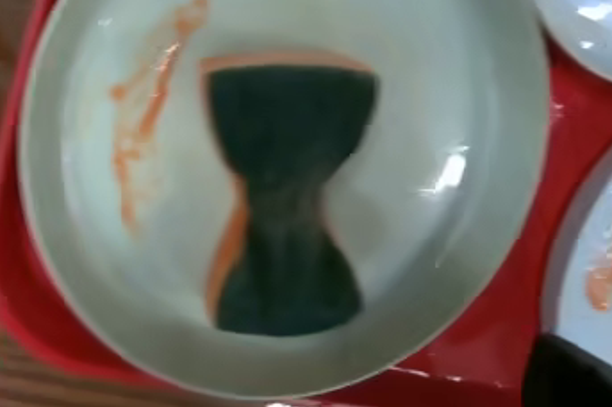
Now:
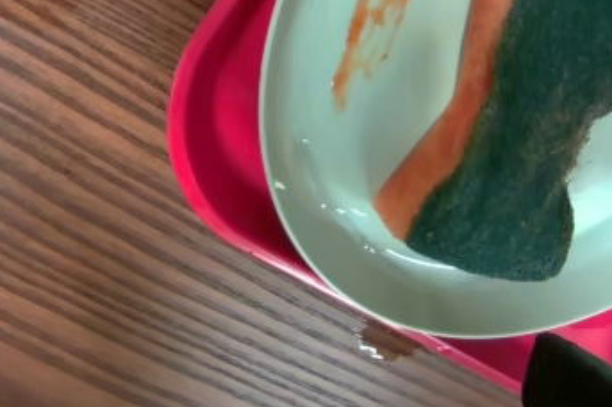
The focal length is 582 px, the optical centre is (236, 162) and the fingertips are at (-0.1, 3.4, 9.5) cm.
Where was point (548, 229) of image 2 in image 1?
[325, 280]
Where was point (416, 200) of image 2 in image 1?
[219, 287]
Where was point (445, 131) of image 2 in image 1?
[235, 222]
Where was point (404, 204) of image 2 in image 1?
[214, 292]
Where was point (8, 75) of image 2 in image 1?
out of view
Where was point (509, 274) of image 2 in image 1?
[314, 327]
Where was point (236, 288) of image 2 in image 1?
out of view
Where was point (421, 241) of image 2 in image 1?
[230, 321]
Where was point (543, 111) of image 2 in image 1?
[270, 193]
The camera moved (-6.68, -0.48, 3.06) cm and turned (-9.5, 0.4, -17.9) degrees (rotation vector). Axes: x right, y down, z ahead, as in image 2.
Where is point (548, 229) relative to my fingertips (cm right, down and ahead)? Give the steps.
Match in image 1: (325, 280)
Lens distortion: small
Without the rotation = (325, 280) rotated by (9.5, -0.4, 17.9) degrees = (294, 204)
Shift in x = 294 − 548 = -254 px
Pixels from centre = 294 − 236 = 58 px
Depth = (focal length × move right − pixels from centre × move ahead) ÷ shift = (582 × (-6.68) − 58 × 3.06) ÷ (-254) = (-3887.76 − 177.48) ÷ (-254) = -4065.24 ÷ (-254) = 16.0 cm
Right of the camera = (x − centre x) × depth ÷ focal length = (548 − 236) × 16.0 ÷ 582 = 8.6 cm
Down from the camera = (y − centre y) × depth ÷ focal length = (229 − 162) × 16.0 ÷ 582 = 1.8 cm
From the fingertips = (right, down, depth) − fingertips = (8.6, 1.8, 16.0) − (-0.1, 3.4, 9.5) = (8.7, -1.6, 6.5) cm
Between the fingers? no
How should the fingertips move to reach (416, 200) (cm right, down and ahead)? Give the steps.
Match in image 1: (219, 287)
Lens distortion: small
Without the rotation = (219, 287) rotated by (9.5, -0.4, 17.9) degrees = (193, 179)
Shift in x = 193 − 416 = -223 px
Pixels from centre = 193 − 236 = -43 px
Depth = (focal length × move right − pixels from centre × move ahead) ÷ shift = (582 × (-6.68) − (-43) × 3.06) ÷ (-223) = (-3887.76 − (-131.58)) ÷ (-223) = -3756.18 ÷ (-223) = 16.8 cm
Right of the camera = (x − centre x) × depth ÷ focal length = (416 − 236) × 16.8 ÷ 582 = 5.2 cm
Down from the camera = (y − centre y) × depth ÷ focal length = (200 − 162) × 16.8 ÷ 582 = 1.1 cm
From the fingertips = (right, down, depth) − fingertips = (5.2, 1.1, 16.8) − (-0.1, 3.4, 9.5) = (5.3, -2.3, 7.3) cm
Between the fingers? no
